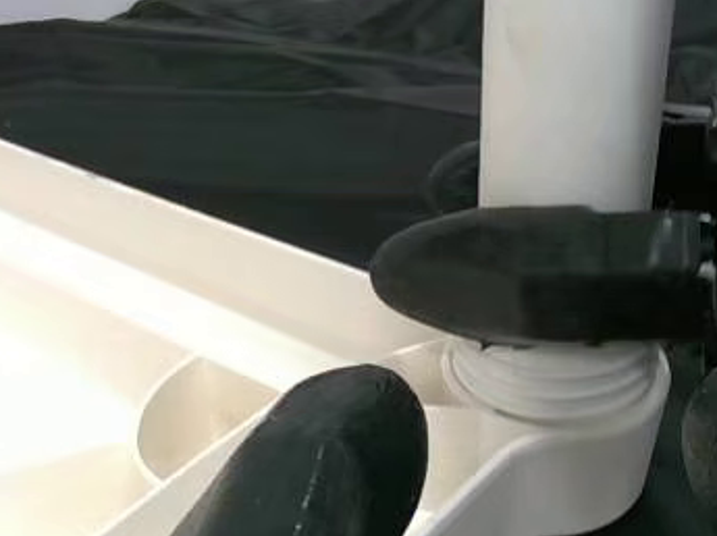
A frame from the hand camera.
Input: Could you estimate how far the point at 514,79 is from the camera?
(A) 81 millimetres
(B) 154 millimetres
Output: (B) 154 millimetres
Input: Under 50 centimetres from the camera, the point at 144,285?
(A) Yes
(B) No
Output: (A) Yes
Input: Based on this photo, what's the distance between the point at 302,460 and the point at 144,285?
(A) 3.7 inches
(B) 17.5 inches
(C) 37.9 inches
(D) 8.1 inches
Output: (D) 8.1 inches
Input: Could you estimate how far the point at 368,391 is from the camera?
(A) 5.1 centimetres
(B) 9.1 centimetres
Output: (B) 9.1 centimetres
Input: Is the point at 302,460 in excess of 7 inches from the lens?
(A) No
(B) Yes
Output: (A) No
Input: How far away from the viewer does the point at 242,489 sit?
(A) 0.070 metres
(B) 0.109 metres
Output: (A) 0.070 metres
